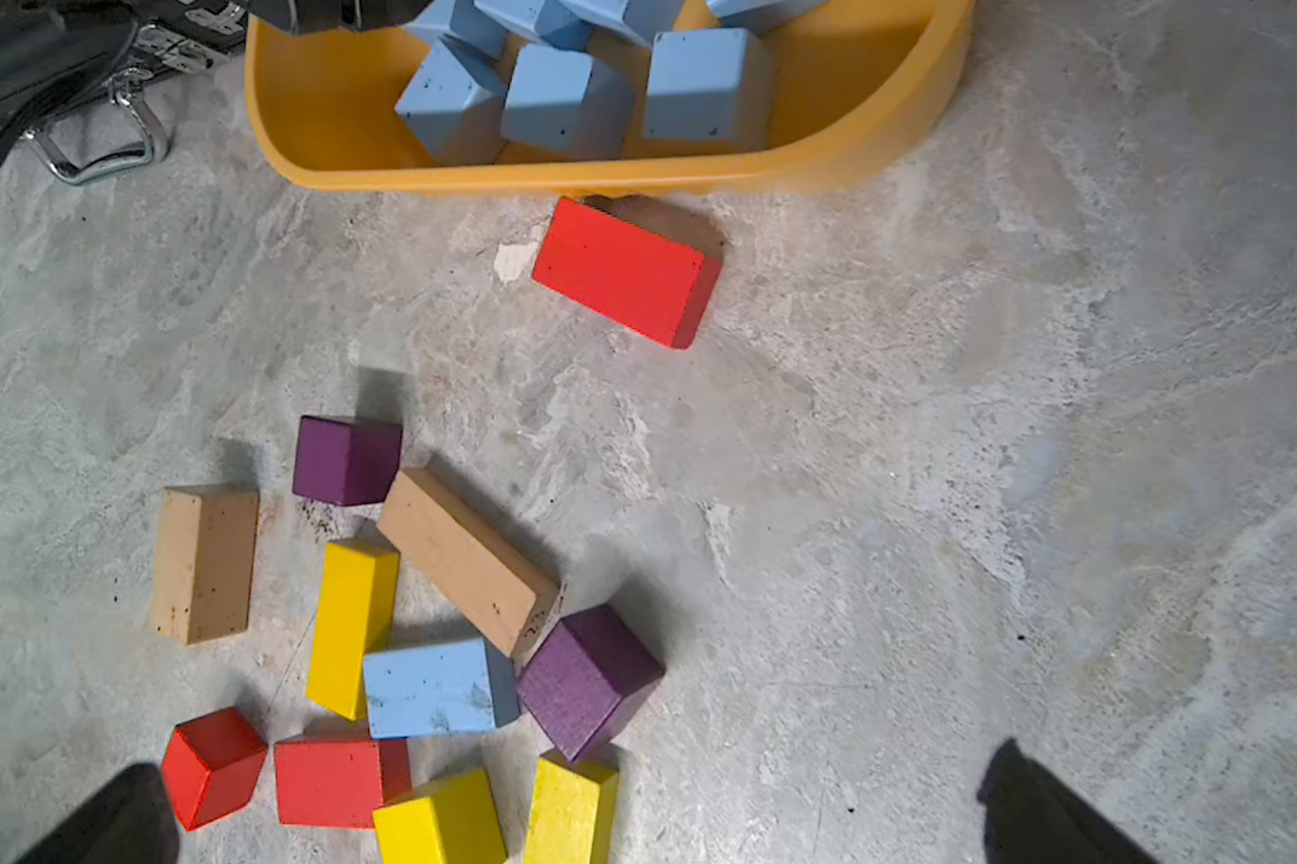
(1) Width across the purple cube at (x=582, y=687), please. Report lengths in mm. Reply in plain English.
Solution: Measured across, the purple cube at (x=582, y=687) comes to 39 millimetres.
(2) What's the camera's distance to the purple cube at (x=582, y=687)? Report lengths in mm. Reply in plain English.
Solution: The z-distance from the camera to the purple cube at (x=582, y=687) is 245 millimetres.
